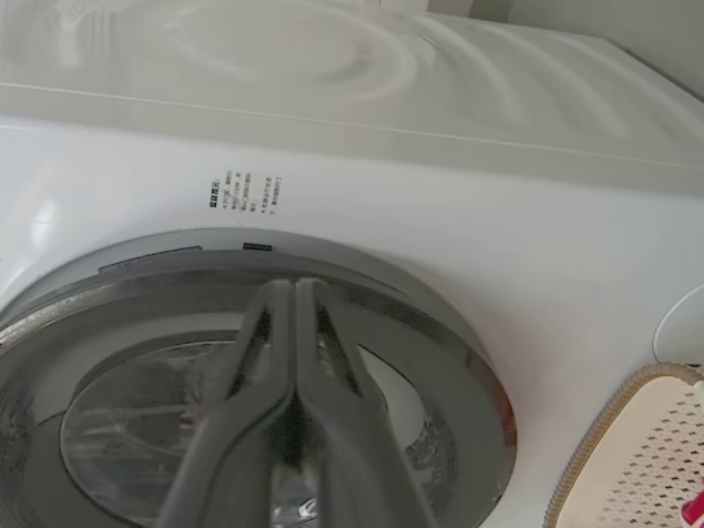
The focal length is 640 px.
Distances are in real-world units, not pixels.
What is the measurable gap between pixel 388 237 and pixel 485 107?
18.3cm

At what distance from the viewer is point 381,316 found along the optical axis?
1.519 ft

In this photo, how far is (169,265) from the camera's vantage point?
42.4 cm

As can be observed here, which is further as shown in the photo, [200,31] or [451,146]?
[200,31]

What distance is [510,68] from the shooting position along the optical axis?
2.382 feet

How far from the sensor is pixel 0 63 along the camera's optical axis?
451mm

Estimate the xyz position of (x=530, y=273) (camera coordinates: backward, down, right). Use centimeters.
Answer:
(-51.9, 0.8, 13.7)

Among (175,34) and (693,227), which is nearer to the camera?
(693,227)

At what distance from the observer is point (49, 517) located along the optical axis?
23.30 inches

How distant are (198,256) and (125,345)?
104 millimetres

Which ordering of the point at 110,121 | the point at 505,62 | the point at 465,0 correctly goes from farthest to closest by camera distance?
the point at 465,0, the point at 505,62, the point at 110,121

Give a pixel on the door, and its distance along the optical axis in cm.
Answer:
[18, 379], 46.3 cm

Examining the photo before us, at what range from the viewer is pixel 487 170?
470 millimetres

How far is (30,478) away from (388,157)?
436 millimetres

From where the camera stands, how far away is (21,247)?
0.446 m

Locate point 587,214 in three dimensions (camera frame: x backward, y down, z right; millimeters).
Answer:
(-496, -37, 172)

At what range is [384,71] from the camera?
62.5 cm

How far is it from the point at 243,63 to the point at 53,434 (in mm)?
376
